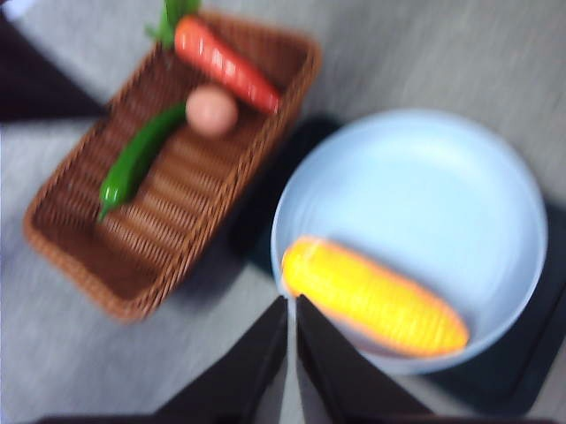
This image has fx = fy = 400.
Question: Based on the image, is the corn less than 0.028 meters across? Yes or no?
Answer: no

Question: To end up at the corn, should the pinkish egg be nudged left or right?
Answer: right

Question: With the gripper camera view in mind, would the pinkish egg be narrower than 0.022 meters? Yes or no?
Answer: no

